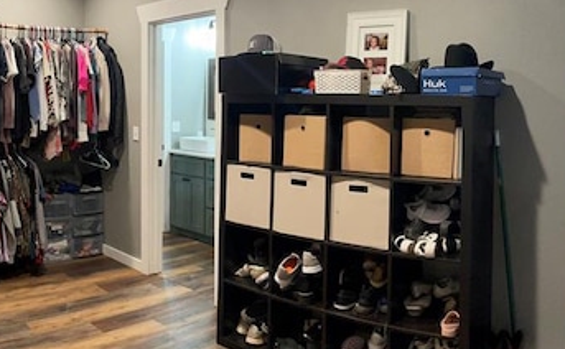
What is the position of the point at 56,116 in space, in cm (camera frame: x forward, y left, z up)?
(507, 173, 45)

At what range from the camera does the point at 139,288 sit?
16.0ft

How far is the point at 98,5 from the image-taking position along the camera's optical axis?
569 cm

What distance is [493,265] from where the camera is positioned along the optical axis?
3.33 metres

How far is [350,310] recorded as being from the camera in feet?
10.7

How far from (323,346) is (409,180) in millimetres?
952

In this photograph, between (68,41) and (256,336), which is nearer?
(256,336)

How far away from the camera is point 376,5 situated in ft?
11.7

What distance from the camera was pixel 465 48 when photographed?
3063 millimetres

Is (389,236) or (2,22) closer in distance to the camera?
(389,236)

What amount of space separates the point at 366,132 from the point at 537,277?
3.49ft

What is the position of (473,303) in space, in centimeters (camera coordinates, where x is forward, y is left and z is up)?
(296, -81, -55)

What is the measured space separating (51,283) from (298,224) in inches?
96.1

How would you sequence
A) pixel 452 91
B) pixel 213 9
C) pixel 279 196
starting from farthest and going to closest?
pixel 213 9
pixel 279 196
pixel 452 91

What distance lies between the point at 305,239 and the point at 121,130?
8.52ft

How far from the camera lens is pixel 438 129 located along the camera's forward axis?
300 centimetres

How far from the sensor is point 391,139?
10.2ft

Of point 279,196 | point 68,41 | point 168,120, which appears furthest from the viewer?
point 168,120

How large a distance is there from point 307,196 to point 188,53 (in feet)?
13.0

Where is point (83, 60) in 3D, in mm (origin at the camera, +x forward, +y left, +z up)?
(5200, 1564, 898)

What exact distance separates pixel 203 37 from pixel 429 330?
15.1 feet

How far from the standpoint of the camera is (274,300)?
11.6 feet
